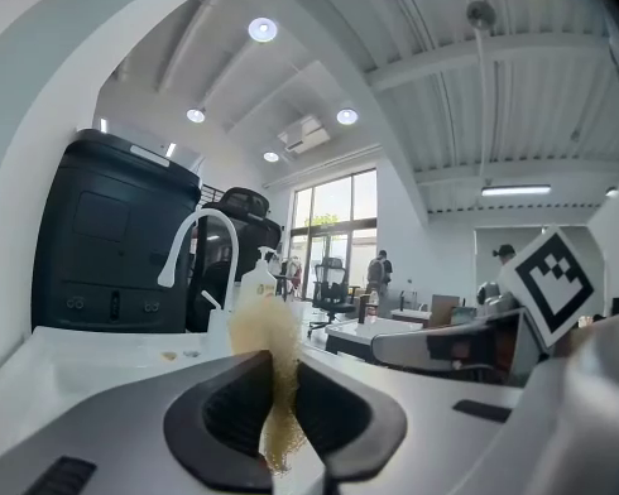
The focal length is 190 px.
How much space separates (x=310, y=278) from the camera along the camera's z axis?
5.986 m

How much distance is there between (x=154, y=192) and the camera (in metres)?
0.487

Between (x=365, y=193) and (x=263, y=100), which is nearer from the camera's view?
(x=263, y=100)

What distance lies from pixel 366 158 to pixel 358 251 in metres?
2.720

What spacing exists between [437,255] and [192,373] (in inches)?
191.19

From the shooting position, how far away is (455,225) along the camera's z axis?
3.849 meters

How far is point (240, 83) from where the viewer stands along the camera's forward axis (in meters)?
3.763

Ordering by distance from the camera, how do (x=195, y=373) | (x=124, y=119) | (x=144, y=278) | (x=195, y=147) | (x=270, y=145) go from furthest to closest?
(x=270, y=145) → (x=195, y=147) → (x=124, y=119) → (x=144, y=278) → (x=195, y=373)

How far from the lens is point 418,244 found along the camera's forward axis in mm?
4229

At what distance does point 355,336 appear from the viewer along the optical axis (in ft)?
2.793

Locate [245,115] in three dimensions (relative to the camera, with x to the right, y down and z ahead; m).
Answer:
(-1.733, -3.920, 4.792)

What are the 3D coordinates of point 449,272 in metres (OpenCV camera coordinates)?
(3.031, 0.487, 3.738)

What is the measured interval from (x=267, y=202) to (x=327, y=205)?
537.6cm

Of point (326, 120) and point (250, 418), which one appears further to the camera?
point (326, 120)

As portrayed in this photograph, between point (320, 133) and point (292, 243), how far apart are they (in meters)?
3.682

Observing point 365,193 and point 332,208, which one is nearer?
point 365,193

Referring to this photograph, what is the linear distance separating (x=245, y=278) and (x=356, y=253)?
5.074 m

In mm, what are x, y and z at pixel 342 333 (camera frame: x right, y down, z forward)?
(173, 422, 887)

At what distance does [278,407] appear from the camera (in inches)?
3.42

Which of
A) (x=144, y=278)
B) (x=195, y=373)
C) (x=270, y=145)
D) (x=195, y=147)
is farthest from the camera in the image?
(x=270, y=145)

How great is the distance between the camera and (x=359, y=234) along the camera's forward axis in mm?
5441

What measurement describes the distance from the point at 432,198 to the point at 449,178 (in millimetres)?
1187

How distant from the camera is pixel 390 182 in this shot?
4.876 metres
